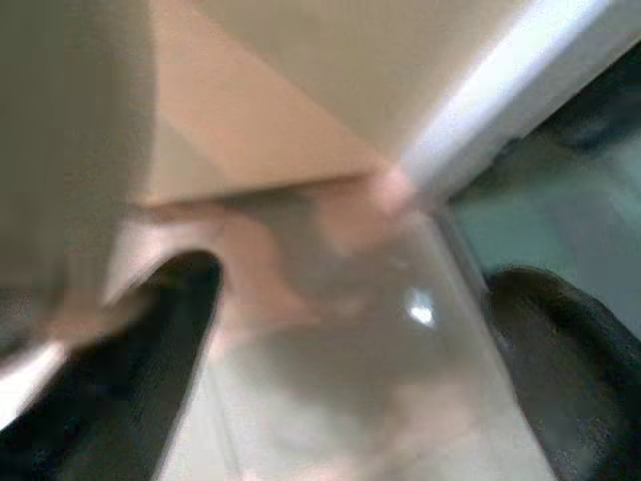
Can you tell if the point at (358, 256) is closer to the camera than the point at (621, 383)?
A) No
B) Yes
A) No
In three-dimensional space, how far apart are the point at (394, 316) and the point at (329, 303)?
A) 14 centimetres
B) 7 centimetres
C) 4 centimetres
A) 14 centimetres
Is the point at (394, 316) more than 200 centimetres from where the picture was taken?
A) No
B) Yes
A) No
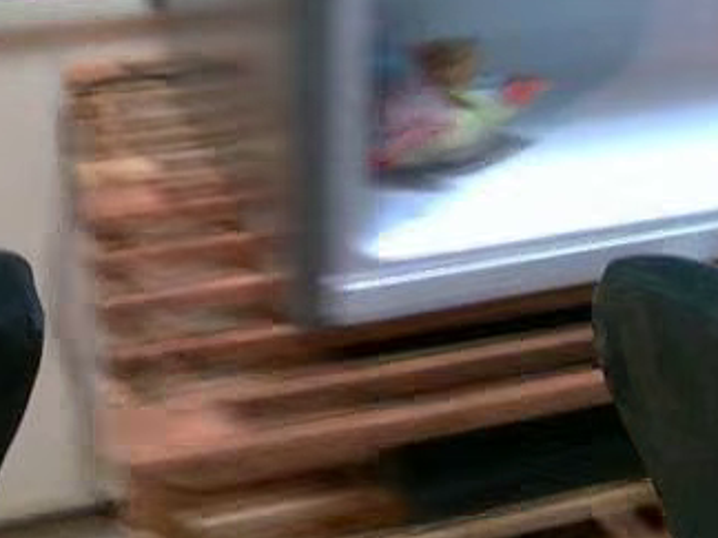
Can you tell if the point at (526, 184) is closer to the camera than the point at (187, 377)?
A) No
B) Yes
A) No
In three-dimensional space, how far apart are the point at (426, 229) and the point at (187, 255)?
A) 5 centimetres
B) 8 centimetres
C) 14 centimetres
C) 14 centimetres
Is the point at (426, 229) more than 100 centimetres from where the picture was taken?
A) No
B) Yes
A) No
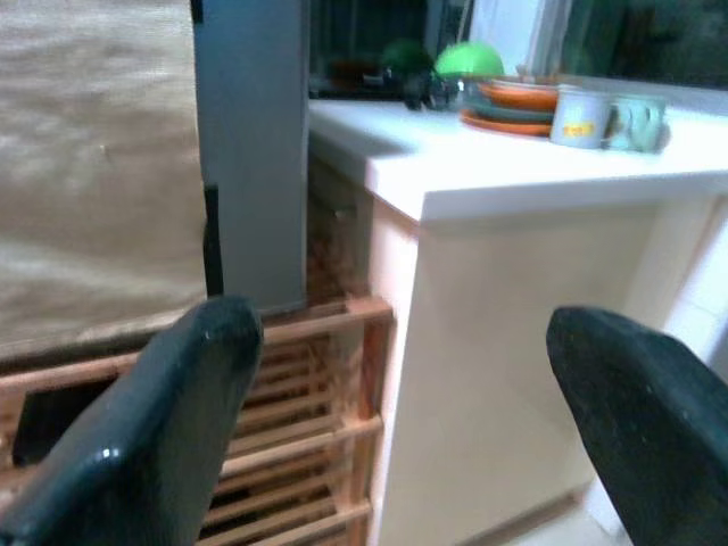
Can you tell if the point at (667, 374) is closer to the camera than the point at (109, 322)?
A) No
B) Yes
B) Yes
In three-dimensional space, how far apart are the point at (338, 255) and the point at (114, 214)?
A) 74 centimetres
B) 32 centimetres
C) 49 centimetres
D) 21 centimetres
B) 32 centimetres
Is the point at (56, 170) more than 60 centimetres from where the picture was taken?
A) Yes
B) No
B) No
